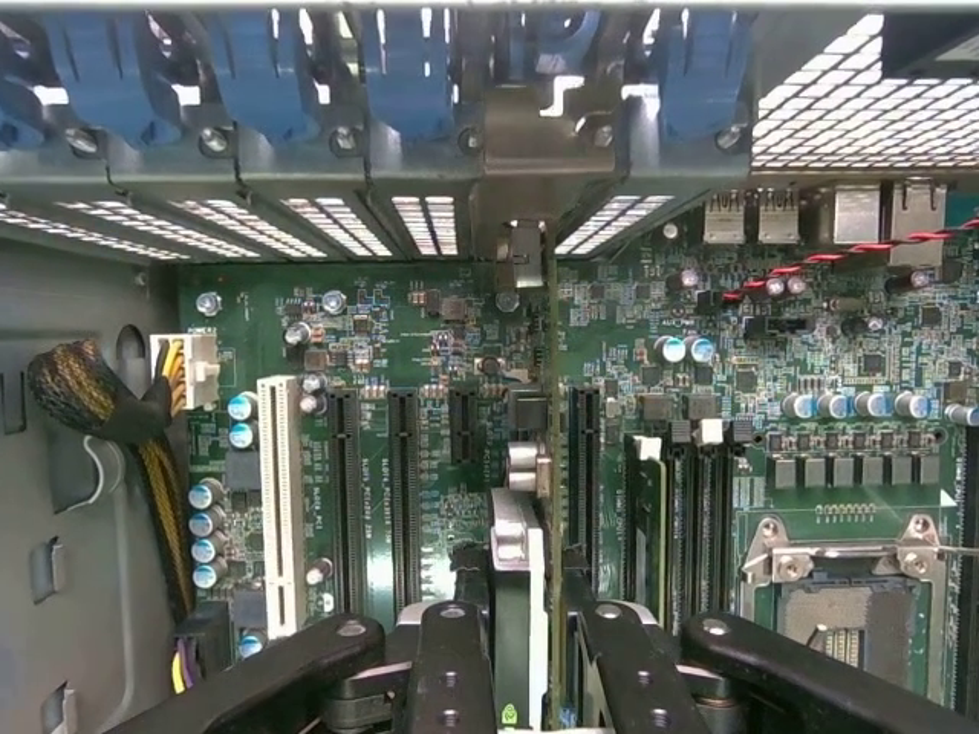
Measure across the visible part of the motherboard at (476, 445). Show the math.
Physical span ≈ 27.4 cm
Endpoints: (190, 432), (965, 469)
Span in the image = √((965 − 190)² + (469 − 432)²) = 776 px
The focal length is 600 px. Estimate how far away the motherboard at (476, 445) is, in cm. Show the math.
Depth = focal length × physical span / span in the image = 600 × 27.4 / 776 = 21.2 cm
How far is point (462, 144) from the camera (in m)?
0.096
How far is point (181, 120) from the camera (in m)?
0.091
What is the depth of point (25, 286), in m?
0.141
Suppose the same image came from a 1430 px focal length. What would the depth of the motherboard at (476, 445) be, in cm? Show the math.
Depth = focal length × physical span / span in the image = 1430 × 27.4 / 776 = 50.5 cm
